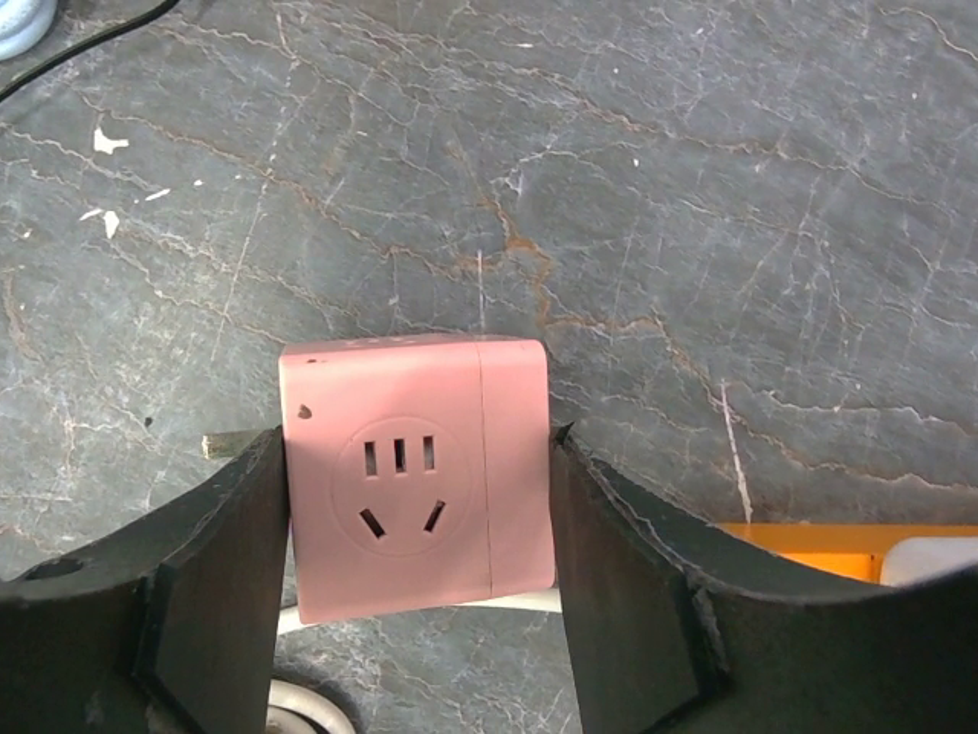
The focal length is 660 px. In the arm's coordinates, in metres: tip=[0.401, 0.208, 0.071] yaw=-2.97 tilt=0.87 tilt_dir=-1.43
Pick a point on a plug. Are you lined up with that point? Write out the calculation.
Plug: pixel (413, 412)
Spot straight below the gripper: (423, 443)
Offset right in the image ≈ -0.003 m
Offset up in the image ≈ 0.008 m
Image right, in the arm's axes = (cos(yaw), sin(yaw)) = (cos(-2.97), sin(-2.97)) = (-0.985, -0.171)
Image up, in the arm's axes = (-sin(yaw), cos(yaw)) = (0.171, -0.985)
Move = offset right * image right + offset up * image up = -0.003 * (-0.985, -0.171) + 0.008 * (0.171, -0.985) = (0.004, -0.007) m
Goal = tip + move = (0.401, 0.208) + (0.004, -0.007) = (0.405, 0.201) m
Distance to move = sqrt(0.004^2 + (-0.007)^2) = 0.008 m
Lined up (within 0.02 m)? 0.008 < 0.02, so yes
